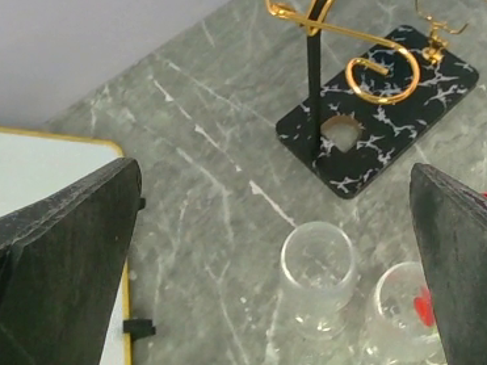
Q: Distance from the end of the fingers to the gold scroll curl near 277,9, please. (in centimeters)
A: 28.4 cm
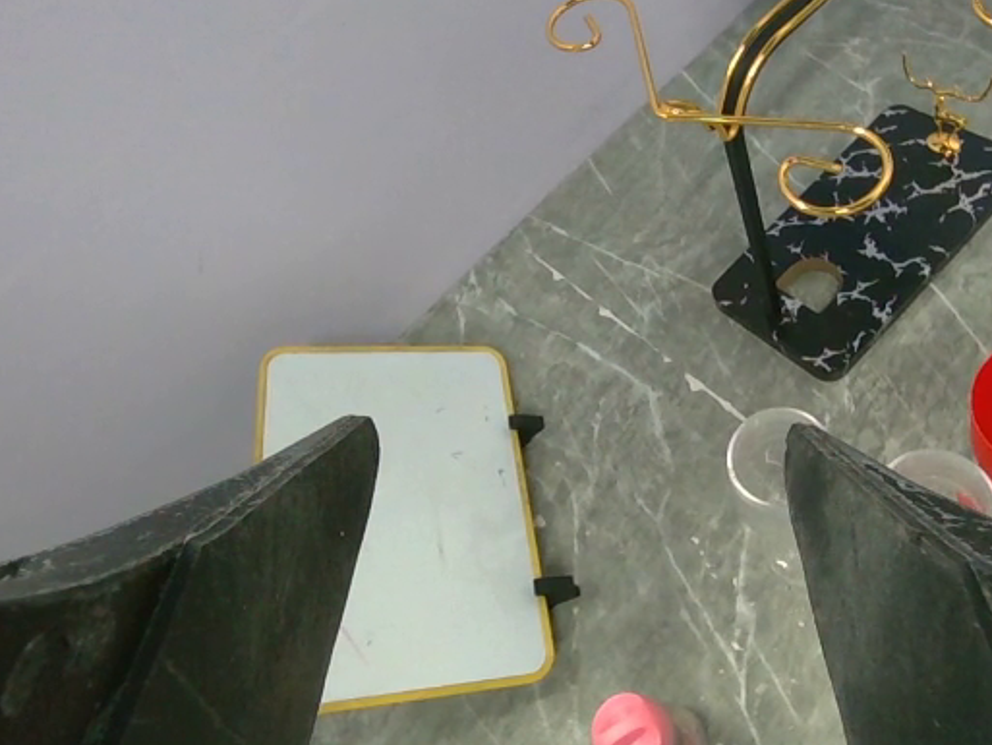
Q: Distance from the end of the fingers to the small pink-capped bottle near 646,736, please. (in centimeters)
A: 33.3 cm
